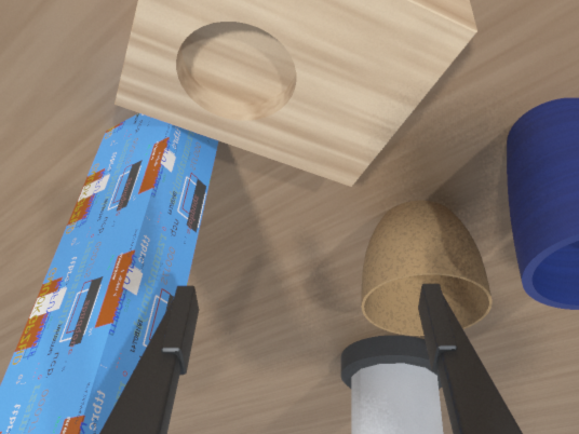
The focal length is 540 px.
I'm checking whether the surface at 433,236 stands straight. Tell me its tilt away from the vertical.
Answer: 7 degrees.
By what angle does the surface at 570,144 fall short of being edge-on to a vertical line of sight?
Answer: 6 degrees.
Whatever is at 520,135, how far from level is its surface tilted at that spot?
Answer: 80 degrees.
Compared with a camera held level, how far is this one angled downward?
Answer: 38 degrees.
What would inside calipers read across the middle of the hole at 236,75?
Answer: 5 centimetres.
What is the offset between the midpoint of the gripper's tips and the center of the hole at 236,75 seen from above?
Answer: 3 centimetres.
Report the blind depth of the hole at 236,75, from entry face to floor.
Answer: 1 centimetre.
